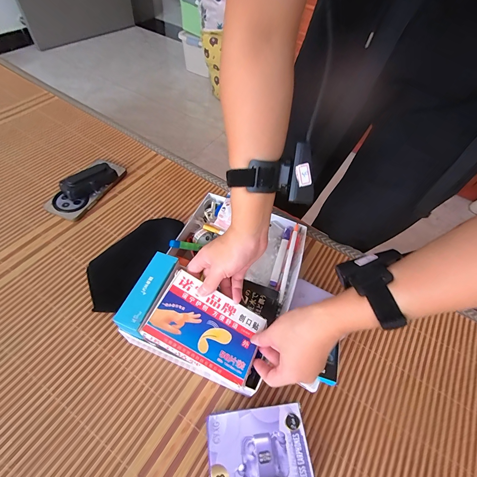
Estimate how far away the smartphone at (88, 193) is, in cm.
56.7
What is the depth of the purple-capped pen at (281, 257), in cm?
47.7
